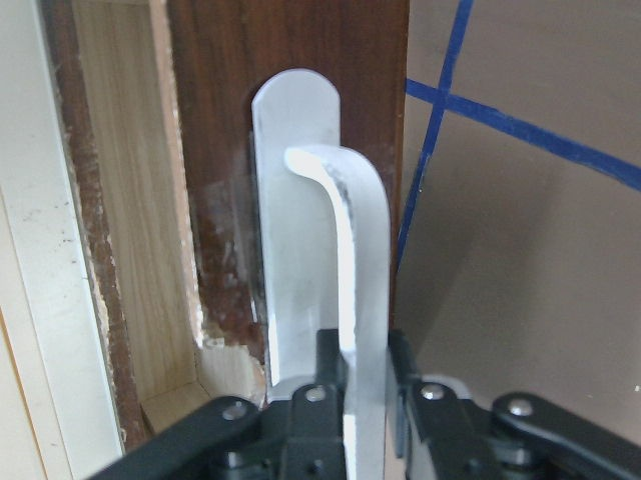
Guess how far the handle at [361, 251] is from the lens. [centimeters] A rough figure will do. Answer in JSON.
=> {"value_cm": 12}
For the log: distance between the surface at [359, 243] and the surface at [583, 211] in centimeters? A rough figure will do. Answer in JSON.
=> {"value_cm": 16}
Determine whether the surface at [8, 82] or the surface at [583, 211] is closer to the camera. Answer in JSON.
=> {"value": "surface at [8, 82]"}
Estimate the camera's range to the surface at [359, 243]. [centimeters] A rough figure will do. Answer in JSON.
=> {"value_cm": 12}
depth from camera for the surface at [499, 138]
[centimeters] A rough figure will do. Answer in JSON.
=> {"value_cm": 26}
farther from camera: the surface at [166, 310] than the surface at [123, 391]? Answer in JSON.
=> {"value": true}
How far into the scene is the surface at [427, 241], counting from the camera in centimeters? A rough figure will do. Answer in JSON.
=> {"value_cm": 32}
